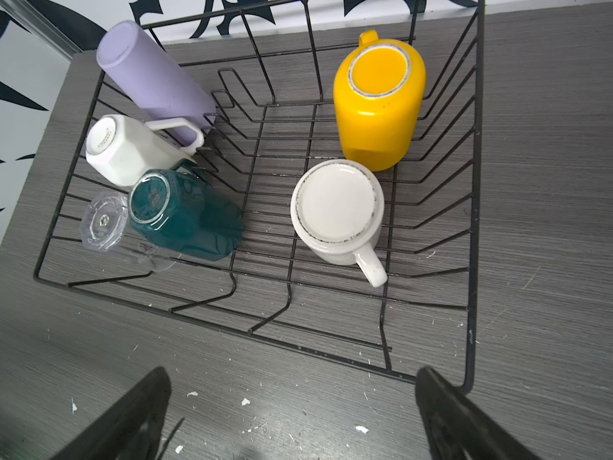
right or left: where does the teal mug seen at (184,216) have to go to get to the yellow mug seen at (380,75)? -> Right
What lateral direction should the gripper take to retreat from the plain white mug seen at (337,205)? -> Left
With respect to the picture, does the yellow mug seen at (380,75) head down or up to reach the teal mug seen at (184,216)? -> Down
